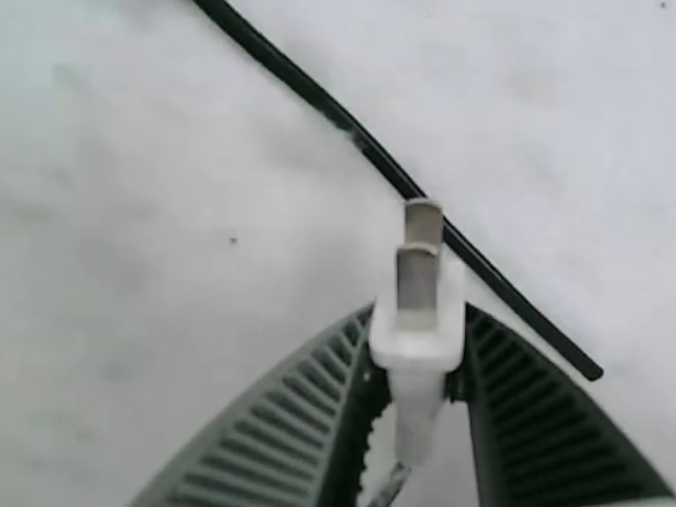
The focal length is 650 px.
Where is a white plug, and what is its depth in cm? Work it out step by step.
Position in the image: (419, 310)
Opposite edges: (371, 333), (464, 333)
Size in pixels = 464 - 371 = 93 px
Physical size ~ 1.7 cm
Distance from the camera = focal length * physical size / size in pixels = 650 * 1.7 / 93 = 11.9 cm
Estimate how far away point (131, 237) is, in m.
0.151
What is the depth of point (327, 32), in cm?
13.0
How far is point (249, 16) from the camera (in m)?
0.130
